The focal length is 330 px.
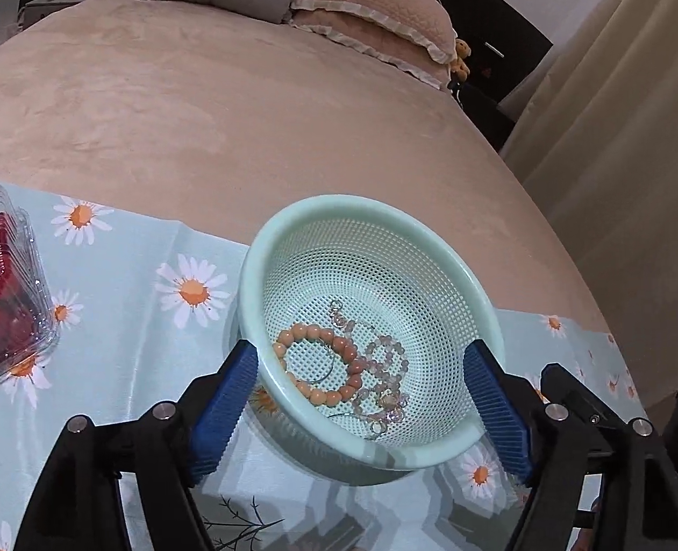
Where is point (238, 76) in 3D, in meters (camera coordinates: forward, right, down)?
(0.484, -0.182, -0.343)

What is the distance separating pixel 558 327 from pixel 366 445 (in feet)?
1.349

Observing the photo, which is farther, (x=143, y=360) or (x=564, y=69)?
(x=564, y=69)

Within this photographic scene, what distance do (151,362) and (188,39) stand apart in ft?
2.253

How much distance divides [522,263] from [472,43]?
149.9 cm

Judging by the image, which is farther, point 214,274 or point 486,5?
point 486,5

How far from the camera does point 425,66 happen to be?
1059 millimetres

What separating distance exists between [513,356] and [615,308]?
2.975 feet

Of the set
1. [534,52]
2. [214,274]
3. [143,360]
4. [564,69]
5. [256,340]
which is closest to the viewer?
[256,340]

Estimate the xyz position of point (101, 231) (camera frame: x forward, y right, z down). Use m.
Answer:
(0.222, -0.199, -0.033)

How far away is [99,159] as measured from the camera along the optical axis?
0.261 meters

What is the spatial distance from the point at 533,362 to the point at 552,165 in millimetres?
1265

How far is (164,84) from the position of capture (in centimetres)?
38.3

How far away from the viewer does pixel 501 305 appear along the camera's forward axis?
0.399 metres

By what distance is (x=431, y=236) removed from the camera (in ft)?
0.933

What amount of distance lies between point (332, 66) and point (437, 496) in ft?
2.938

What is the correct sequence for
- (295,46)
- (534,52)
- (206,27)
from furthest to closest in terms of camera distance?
(534,52)
(295,46)
(206,27)

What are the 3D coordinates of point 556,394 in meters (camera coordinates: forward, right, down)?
(0.143, 0.117, 0.067)

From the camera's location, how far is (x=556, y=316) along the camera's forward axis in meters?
0.435

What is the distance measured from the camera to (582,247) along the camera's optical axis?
1.039m

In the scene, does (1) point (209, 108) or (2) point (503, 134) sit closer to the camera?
(1) point (209, 108)

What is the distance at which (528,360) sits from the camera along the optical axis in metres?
0.351

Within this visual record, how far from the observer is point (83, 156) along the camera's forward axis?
0.253m
